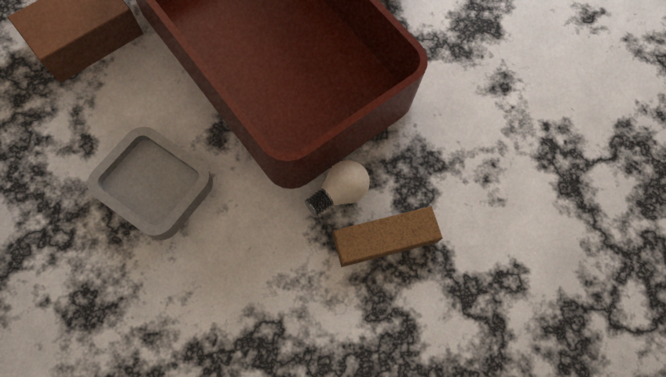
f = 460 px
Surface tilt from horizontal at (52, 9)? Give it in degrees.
0
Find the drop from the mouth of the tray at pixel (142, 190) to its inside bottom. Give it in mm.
9
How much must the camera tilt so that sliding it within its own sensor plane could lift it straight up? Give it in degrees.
71
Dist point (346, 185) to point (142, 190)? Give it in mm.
166
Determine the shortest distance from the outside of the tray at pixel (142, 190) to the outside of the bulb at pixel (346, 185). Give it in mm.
79
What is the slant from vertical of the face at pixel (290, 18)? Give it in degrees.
90
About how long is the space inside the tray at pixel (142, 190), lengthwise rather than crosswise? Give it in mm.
65
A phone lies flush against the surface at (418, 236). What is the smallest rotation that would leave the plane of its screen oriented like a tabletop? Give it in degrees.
0
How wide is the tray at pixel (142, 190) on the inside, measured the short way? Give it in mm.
55
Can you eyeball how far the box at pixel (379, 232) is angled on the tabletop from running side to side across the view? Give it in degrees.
15
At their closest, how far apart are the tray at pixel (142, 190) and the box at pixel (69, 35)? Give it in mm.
88
